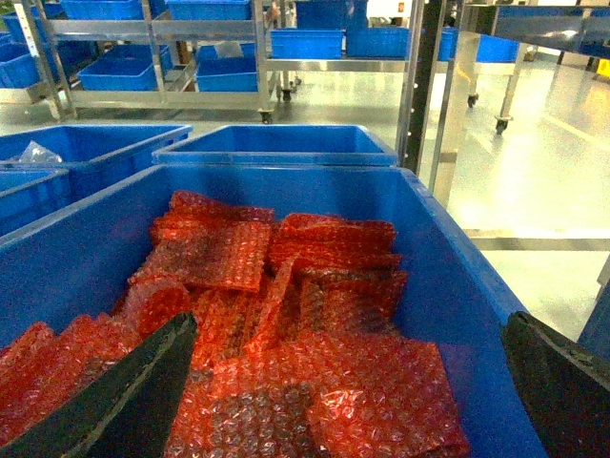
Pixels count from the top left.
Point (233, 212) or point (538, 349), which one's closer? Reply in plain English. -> Measured from the camera, the closer of point (538, 349) and point (233, 212) is point (538, 349).
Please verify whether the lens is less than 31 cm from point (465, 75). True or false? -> false
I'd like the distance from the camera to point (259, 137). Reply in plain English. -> Point (259, 137) lies at roughly 95.4 cm from the camera.
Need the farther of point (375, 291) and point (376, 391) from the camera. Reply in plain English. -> Comparing point (376, 391) and point (375, 291), the more distant object is point (375, 291).
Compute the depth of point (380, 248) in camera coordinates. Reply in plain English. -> The image puts point (380, 248) at a depth of 44.5 cm.
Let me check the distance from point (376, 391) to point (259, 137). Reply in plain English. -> The estimated distance from point (259, 137) to point (376, 391) is 82.0 cm.
